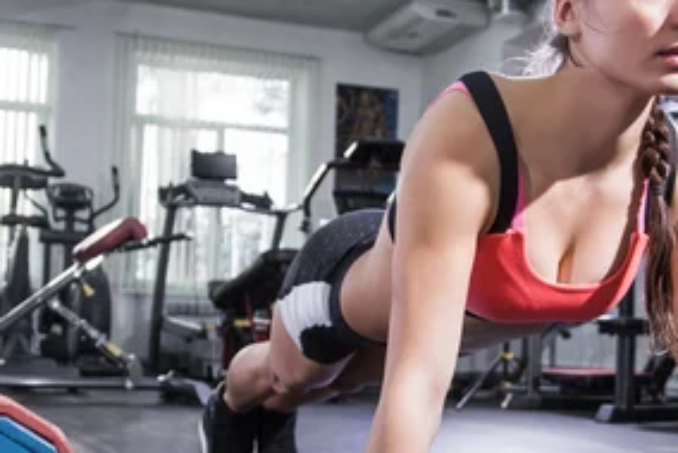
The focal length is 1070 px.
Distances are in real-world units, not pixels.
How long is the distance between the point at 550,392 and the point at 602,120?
4650mm

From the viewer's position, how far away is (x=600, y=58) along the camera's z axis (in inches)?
46.5

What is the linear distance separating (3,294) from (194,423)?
11.6ft

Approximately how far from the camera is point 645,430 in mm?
4429

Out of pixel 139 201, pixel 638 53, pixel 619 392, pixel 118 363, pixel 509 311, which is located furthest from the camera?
pixel 139 201

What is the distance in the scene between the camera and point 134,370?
559cm

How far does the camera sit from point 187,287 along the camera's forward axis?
861 centimetres

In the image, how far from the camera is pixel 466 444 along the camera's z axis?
12.3 ft

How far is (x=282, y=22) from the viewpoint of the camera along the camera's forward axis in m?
9.30

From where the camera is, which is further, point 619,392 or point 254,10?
point 254,10

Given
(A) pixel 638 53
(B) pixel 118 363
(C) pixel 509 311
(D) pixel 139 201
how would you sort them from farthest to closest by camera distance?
(D) pixel 139 201 > (B) pixel 118 363 > (C) pixel 509 311 > (A) pixel 638 53

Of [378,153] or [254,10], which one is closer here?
[378,153]

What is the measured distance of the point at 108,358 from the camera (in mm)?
6076

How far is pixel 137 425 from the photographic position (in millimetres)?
3981

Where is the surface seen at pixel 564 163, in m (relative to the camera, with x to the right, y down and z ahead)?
(0.27, -0.08, 1.28)

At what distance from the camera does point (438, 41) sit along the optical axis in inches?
362

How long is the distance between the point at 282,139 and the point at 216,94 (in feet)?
2.27

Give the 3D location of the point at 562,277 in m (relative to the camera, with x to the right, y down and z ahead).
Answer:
(0.29, 0.07, 1.36)

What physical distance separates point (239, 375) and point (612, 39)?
1.21 meters

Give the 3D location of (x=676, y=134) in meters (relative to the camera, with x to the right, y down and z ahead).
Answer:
(0.44, -0.12, 1.39)

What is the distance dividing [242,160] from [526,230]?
792cm

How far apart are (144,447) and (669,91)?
8.19 ft

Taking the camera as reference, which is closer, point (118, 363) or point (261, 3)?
point (118, 363)
